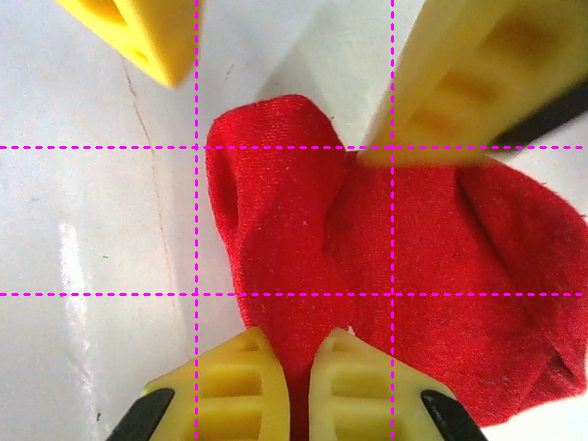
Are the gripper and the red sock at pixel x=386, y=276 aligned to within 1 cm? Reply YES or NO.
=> NO
